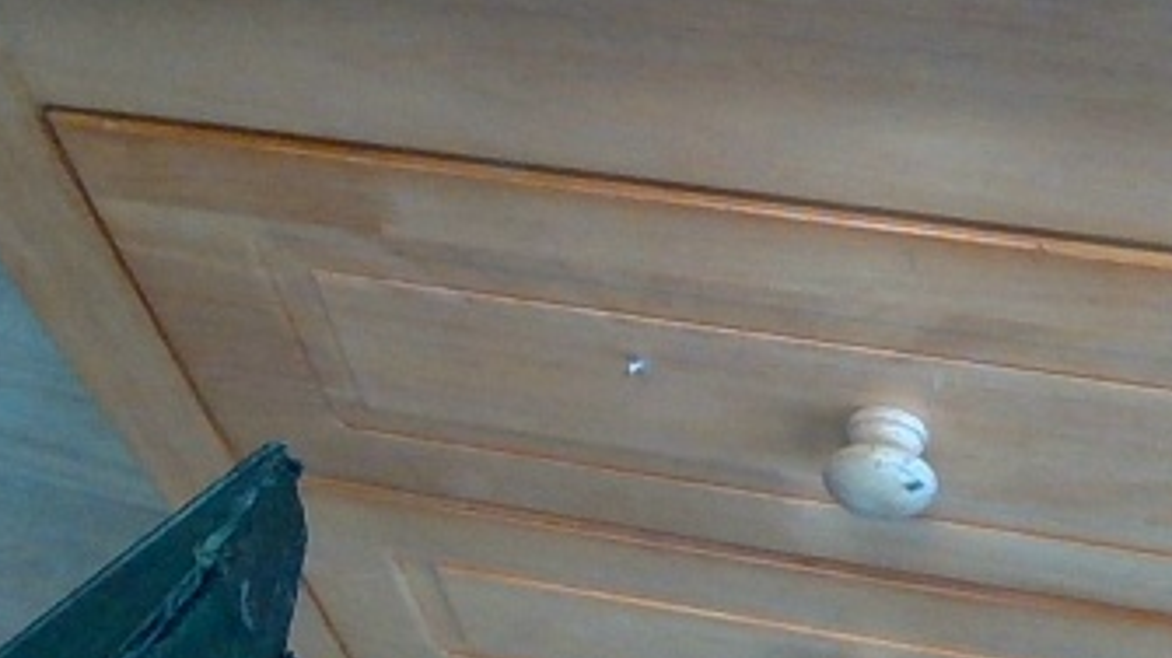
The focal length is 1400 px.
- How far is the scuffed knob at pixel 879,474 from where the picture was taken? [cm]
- I'd estimate 30.1 cm.
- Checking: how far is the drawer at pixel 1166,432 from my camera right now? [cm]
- It's about 29.9 cm away.
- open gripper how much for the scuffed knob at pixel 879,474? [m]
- The scuffed knob at pixel 879,474: about 0.021 m.
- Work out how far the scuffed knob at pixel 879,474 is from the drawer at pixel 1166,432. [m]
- Just about 0.062 m.
